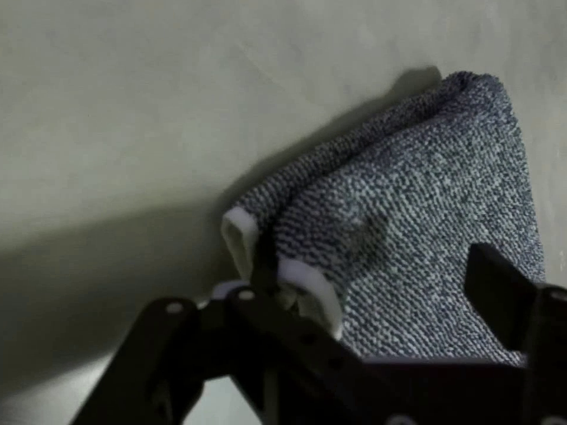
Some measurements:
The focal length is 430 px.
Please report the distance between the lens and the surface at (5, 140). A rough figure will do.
12 centimeters or so.
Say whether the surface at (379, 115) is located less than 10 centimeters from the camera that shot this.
no
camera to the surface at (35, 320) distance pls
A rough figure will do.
Its depth is about 12 centimeters.
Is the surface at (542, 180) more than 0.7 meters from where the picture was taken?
no
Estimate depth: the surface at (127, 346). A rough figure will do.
It's 10 centimeters away.
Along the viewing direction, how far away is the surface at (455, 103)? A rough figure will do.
About 21 centimeters from the camera.
